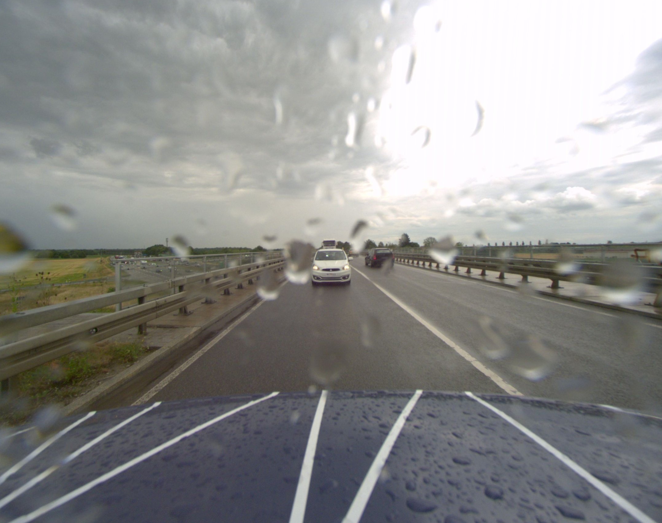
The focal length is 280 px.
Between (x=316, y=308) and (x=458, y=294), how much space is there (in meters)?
4.69

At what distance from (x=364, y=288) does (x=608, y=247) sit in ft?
29.3

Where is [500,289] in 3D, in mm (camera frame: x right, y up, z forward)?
(5854, -960, 9855)

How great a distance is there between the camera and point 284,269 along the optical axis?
19470 mm

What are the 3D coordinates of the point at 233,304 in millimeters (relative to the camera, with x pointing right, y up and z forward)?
(-2842, -1231, 8075)

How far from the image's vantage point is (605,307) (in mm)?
6534

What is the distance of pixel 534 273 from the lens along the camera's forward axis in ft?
30.0

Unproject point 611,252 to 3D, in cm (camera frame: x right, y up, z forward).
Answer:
(1001, 35, 1019)

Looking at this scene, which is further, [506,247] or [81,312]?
[506,247]

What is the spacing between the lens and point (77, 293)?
198 ft

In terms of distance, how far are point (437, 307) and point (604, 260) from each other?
313 inches

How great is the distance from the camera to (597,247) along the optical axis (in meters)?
10.7

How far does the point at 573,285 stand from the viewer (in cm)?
772

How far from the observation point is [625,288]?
647 cm

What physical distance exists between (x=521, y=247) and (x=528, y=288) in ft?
21.7

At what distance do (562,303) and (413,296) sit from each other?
376 cm

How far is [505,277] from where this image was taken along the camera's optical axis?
11540mm

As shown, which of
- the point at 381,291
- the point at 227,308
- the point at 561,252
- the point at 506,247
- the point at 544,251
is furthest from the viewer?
the point at 506,247

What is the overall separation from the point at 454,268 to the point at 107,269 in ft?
56.1

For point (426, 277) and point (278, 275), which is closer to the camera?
point (426, 277)

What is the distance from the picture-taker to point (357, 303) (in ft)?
26.8

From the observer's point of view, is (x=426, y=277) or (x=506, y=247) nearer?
(x=426, y=277)

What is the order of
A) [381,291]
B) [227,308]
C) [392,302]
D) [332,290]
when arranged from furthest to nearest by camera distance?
[332,290]
[381,291]
[392,302]
[227,308]
